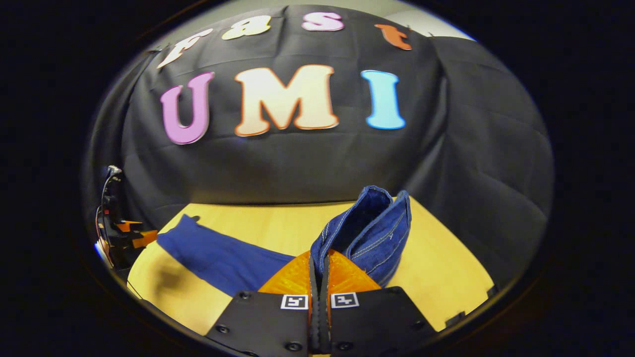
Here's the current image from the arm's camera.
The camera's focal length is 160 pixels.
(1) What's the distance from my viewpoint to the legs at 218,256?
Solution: Approx. 331 mm.
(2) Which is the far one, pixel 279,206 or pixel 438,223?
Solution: Pixel 279,206.
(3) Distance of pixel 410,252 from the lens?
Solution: Approx. 342 mm.
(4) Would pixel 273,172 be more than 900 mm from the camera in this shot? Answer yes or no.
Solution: No.
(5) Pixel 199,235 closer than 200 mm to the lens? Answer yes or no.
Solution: No.
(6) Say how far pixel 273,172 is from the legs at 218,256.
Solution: Approx. 379 mm.
